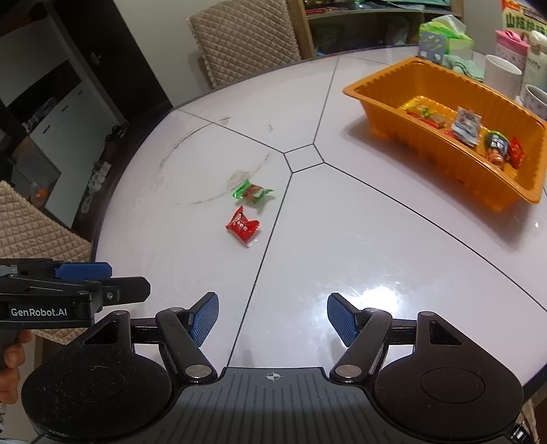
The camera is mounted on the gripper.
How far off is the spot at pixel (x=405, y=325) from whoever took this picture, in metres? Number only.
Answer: 0.079
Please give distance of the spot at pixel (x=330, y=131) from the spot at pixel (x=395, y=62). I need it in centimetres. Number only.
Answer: 34.3
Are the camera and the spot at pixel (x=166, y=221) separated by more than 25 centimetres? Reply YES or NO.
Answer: YES
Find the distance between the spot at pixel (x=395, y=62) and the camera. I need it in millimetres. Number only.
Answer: 451
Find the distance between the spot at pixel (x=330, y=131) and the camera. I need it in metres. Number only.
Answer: 0.354
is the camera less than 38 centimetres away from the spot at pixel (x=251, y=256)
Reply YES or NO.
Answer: YES
